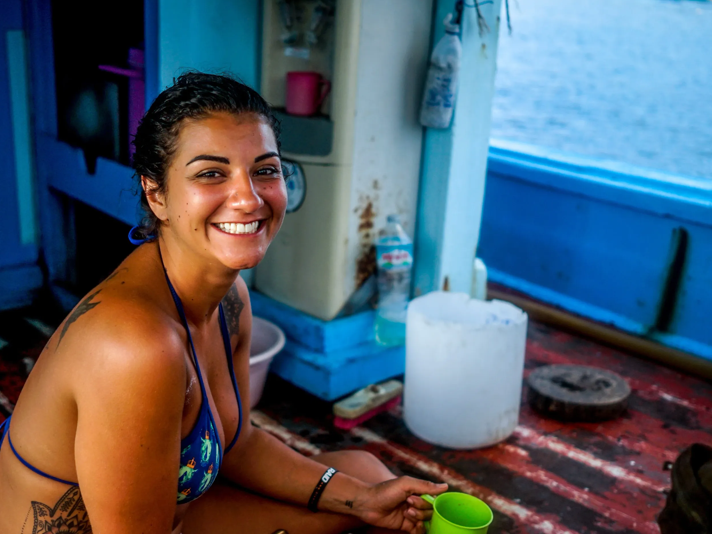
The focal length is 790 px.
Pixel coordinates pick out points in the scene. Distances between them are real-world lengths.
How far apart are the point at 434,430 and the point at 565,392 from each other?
0.67 meters

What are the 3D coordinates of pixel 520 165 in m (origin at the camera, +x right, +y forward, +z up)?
(0.98, 4.69, 0.60)

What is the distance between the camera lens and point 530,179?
466cm

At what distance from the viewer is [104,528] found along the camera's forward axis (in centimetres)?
154

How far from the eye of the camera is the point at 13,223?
4.12 meters

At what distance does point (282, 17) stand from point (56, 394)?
2.20 metres

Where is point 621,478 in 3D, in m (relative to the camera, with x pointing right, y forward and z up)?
(0.98, 2.93, -0.78)

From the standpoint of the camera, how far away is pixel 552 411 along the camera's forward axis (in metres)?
3.35

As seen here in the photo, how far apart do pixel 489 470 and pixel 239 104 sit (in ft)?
5.99

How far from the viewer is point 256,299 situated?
367 cm

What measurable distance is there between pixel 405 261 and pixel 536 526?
1.24m

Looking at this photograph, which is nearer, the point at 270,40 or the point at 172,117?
the point at 172,117

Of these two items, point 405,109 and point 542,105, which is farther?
point 542,105

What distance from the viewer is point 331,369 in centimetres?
325

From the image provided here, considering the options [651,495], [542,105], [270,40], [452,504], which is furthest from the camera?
[542,105]

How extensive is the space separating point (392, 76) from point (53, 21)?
5.74 ft

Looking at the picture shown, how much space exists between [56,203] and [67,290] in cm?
45

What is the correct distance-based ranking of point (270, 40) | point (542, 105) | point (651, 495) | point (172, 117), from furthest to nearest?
1. point (542, 105)
2. point (270, 40)
3. point (651, 495)
4. point (172, 117)

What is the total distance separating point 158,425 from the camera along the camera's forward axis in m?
1.51

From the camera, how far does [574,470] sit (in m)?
2.98

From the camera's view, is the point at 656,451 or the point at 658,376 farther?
the point at 658,376

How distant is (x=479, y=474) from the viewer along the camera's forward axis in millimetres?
2922

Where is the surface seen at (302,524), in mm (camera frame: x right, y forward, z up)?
(-143, 2144, -693)
